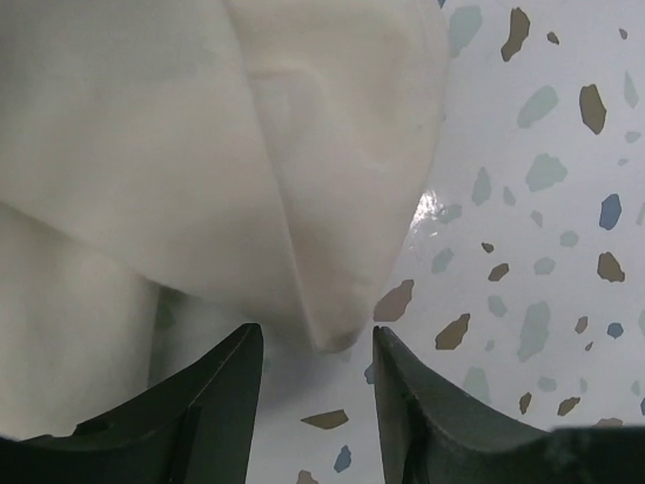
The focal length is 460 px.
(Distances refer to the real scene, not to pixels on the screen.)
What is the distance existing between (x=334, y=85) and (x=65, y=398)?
0.391ft

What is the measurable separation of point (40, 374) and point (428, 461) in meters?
0.109

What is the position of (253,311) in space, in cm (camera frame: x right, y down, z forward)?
(-2.3, 2.3, 15.1)

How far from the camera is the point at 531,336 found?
19.6 cm

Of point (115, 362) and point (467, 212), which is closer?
point (115, 362)

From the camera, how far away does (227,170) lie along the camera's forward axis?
0.438 ft

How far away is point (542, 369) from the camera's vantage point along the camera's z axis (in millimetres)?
200

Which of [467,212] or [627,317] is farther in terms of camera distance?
[627,317]

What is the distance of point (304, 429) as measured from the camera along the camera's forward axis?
0.576 feet

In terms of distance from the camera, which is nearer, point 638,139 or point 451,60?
point 451,60

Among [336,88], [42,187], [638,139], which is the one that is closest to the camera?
[42,187]

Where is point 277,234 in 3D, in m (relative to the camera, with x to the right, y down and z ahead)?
(-0.013, -0.002, 0.140)

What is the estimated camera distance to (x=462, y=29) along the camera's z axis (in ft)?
0.548

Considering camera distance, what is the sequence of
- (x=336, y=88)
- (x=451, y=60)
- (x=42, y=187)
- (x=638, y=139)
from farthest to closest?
1. (x=638, y=139)
2. (x=451, y=60)
3. (x=336, y=88)
4. (x=42, y=187)

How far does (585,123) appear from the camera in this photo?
186 millimetres

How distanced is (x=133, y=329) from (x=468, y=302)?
12.6 cm

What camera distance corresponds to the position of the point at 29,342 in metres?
0.122

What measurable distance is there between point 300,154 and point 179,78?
40 mm

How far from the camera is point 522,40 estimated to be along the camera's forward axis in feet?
0.569

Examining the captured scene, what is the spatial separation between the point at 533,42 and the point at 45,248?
18.2 centimetres

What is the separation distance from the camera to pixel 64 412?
4.90 inches

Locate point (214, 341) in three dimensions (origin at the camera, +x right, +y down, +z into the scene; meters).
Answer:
(-0.038, 0.035, 0.162)

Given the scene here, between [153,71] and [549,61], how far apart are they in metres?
0.146
